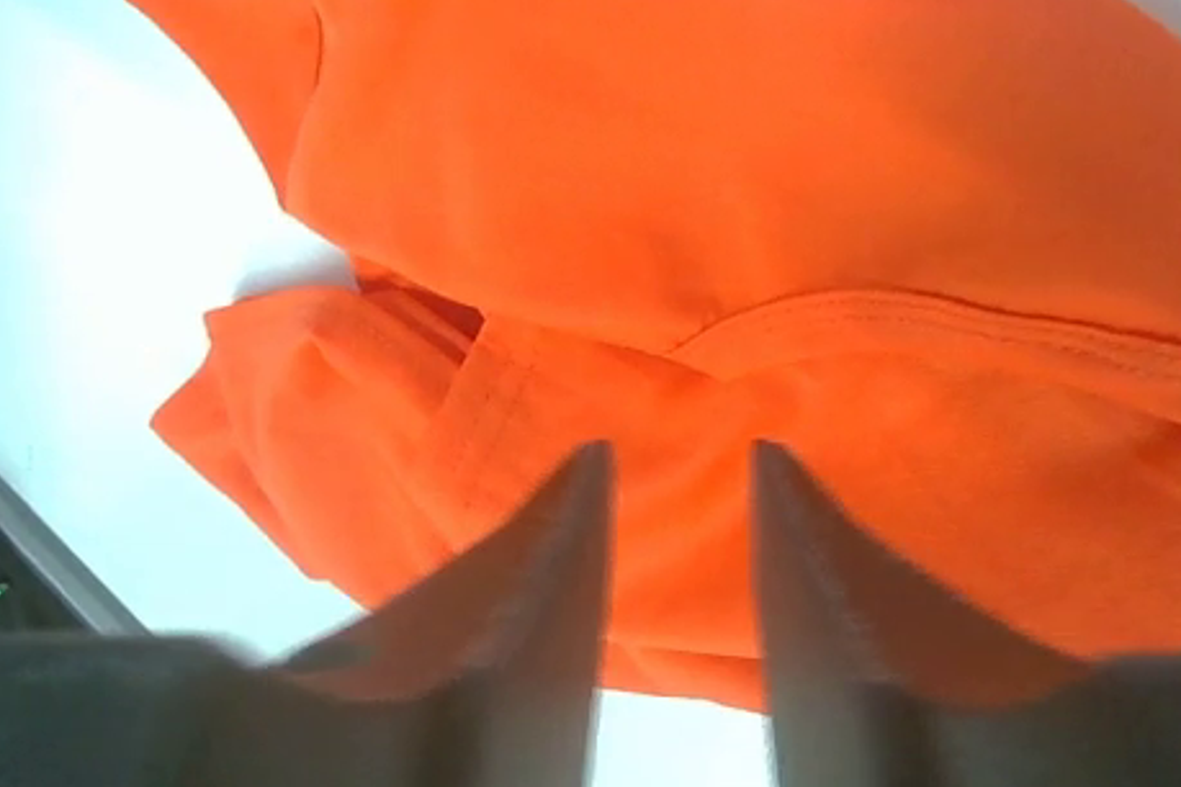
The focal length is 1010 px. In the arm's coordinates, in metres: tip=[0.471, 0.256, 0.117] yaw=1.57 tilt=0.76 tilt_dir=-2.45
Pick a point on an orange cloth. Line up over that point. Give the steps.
Orange cloth: at (773, 153)
Where the gripper would land: (859, 350)
Offset right in the image ≈ -0.020 m
Offset up in the image ≈ 0.039 m
Image right, in the arm's axes = (cos(yaw), sin(yaw)) = (cos(1.57), sin(1.57)) = (0.001, 1.000)
Image up, in the arm's axes = (-sin(yaw), cos(yaw)) = (-1.000, 0.001)
Move = offset right * image right + offset up * image up = -0.020 * (0.001, 1.000) + 0.039 * (-1.000, 0.001) = (-0.039, -0.020) m
New position = tip + move = (0.471, 0.256) + (-0.039, -0.020) = (0.432, 0.236) m
Length of the move = sqrt((-0.039)^2 + (-0.020)^2) = 0.044 m
Lined up before the move (within 0.02 m)? 0.044 >= 0.02, so no
